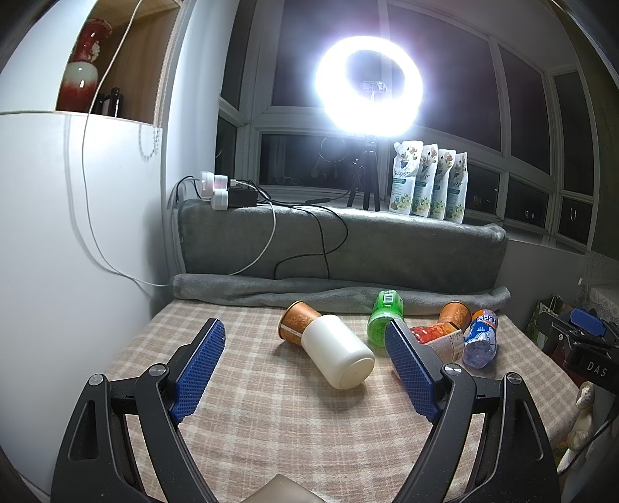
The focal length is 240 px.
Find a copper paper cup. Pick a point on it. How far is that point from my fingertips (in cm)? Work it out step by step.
Where the fingertips would meet: at (304, 319), depth ≈ 13.1 cm
Copper paper cup: at (300, 315), depth ≈ 36.3 cm
Forward = object depth - fingertip depth = 36.3 - 13.1 = 23.2 cm
Right of the fingertips ≈ -0.8 cm
Down from the fingertips ≈ 5.5 cm
Distance = √(forward² + right² + down²) = √(23.2² + (-0.8)² + 5.5²) = 23.9 cm
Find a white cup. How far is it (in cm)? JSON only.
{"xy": [344, 360], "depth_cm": 27.1}
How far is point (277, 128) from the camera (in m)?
1.11
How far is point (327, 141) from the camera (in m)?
1.17
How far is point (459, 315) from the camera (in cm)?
36.7
